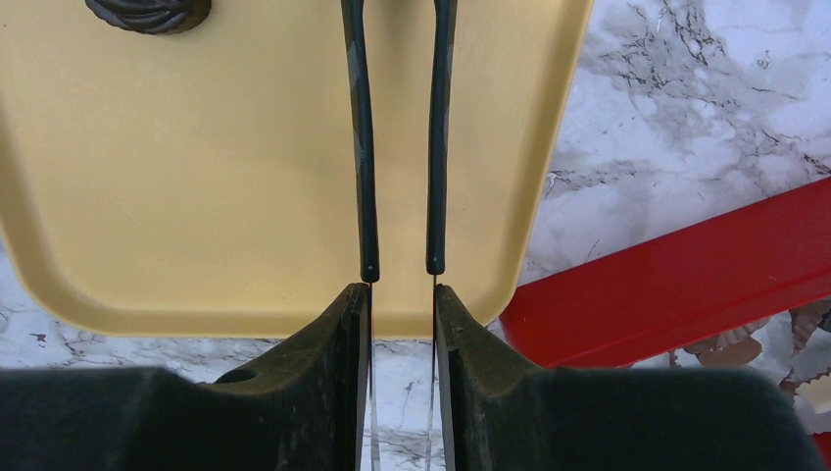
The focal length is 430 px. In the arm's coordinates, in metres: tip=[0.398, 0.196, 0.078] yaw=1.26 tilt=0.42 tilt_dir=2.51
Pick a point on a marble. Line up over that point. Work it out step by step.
Marble: pixel (697, 127)
Going straight down, the gripper lands at: (390, 224)
Offset right in the image ≈ 0.147 m
Offset up in the image ≈ 0.040 m
Image right, in the arm's axes = (cos(yaw), sin(yaw)) = (cos(1.26), sin(1.26)) = (0.306, 0.952)
Image up, in the arm's axes = (-sin(yaw), cos(yaw)) = (-0.952, 0.306)
Move = offset right × image right + offset up × image up = 0.147 × (0.306, 0.952) + 0.040 × (-0.952, 0.306) = (0.007, 0.152) m
Goal = tip + move = (0.398, 0.196) + (0.007, 0.152) = (0.405, 0.348) m
Distance to move = √(0.007² + 0.152²) = 0.152 m
Lined up before the move (within 0.02 m)? 0.152 ≥ 0.02, so no
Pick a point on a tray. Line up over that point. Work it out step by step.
Tray: pixel (180, 220)
Going straight down, the gripper lands at: (390, 224)
Offset right in the image ≈ -0.092 m
Offset up in the image ≈ 0.007 m
Image right, in the arm's axes = (cos(yaw), sin(yaw)) = (cos(1.26), sin(1.26)) = (0.306, 0.952)
Image up, in the arm's axes = (-sin(yaw), cos(yaw)) = (-0.952, 0.306)
Move = offset right × image right + offset up × image up = -0.092 × (0.306, 0.952) + 0.007 × (-0.952, 0.306) = (-0.035, -0.085) m
Goal = tip + move = (0.398, 0.196) + (-0.035, -0.085) = (0.363, 0.111) m
Distance to move = √((-0.035)² + (-0.085)²) = 0.092 m
Lined up before the move (within 0.02 m)? 0.092 ≥ 0.02, so no
